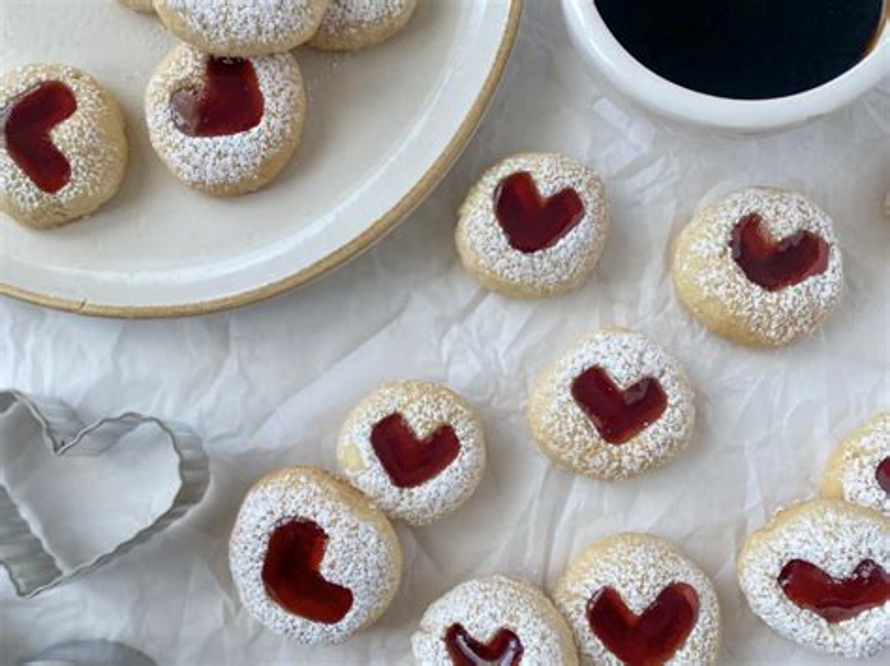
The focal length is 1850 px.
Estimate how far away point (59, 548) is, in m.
0.461
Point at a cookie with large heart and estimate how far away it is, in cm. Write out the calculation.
Position in the image: (613, 406)
Opposite edges: (528, 421), (691, 393)
Size in the image = √((691 - 528)² + (421 - 393)²) = 165 px
True size ≈ 4.0 cm
Distance from the camera = focal length · true size / size in the image = 1850 · 4.0 / 165 = 44.8 cm
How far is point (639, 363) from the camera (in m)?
0.449
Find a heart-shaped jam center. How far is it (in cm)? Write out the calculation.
Position in the image: (303, 575)
Opposite edges: (280, 524), (327, 623)
Size in the image = √((327 - 280)² + (623 - 524)²) = 110 px
True size ≈ 2.6 cm
Distance from the camera = focal length · true size / size in the image = 1850 · 2.6 / 110 = 43.7 cm
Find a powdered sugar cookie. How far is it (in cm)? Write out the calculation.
Position in the image: (312, 556)
Opposite edges: (254, 486), (370, 623)
Size in the image = √((370 - 254)² + (623 - 486)²) = 180 px
True size ≈ 4.3 cm
Distance from the camera = focal length · true size / size in the image = 1850 · 4.3 / 180 = 44.2 cm
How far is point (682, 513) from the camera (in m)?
0.459
